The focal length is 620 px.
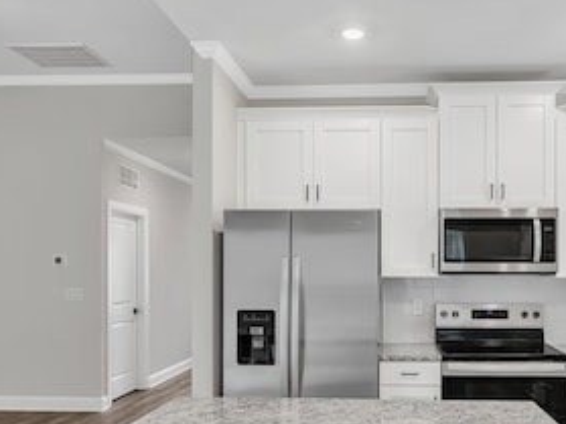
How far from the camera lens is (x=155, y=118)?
5.84 metres

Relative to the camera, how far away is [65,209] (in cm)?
600

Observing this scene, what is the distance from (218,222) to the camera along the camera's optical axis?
3.80 m

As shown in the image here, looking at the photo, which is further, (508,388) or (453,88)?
(453,88)

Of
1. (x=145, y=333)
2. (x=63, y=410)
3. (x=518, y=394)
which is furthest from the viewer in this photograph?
(x=145, y=333)

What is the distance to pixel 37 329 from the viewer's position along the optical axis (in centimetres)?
591

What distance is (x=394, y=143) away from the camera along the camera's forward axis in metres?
4.03

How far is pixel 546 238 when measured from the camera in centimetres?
371

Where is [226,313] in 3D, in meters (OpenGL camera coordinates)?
(-0.32, -0.60, -3.67)

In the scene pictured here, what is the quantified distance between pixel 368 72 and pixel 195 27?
3.85 feet

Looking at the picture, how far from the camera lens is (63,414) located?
18.6 feet

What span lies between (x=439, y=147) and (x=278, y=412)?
2.41 m

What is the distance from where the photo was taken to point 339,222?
363cm

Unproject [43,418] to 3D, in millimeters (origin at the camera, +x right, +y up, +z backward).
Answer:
(-2075, -1827, -5559)

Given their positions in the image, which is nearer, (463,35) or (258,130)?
(463,35)

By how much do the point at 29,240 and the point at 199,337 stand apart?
117 inches

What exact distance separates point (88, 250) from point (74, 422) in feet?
5.04

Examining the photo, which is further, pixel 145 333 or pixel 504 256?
pixel 145 333

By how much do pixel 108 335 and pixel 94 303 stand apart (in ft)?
1.26

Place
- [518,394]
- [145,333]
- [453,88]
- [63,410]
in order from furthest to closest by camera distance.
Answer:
[145,333] → [63,410] → [453,88] → [518,394]

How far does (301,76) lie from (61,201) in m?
2.82

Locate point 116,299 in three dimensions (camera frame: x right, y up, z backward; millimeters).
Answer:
(-1724, -944, -6763)

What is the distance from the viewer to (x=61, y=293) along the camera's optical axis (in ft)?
19.4
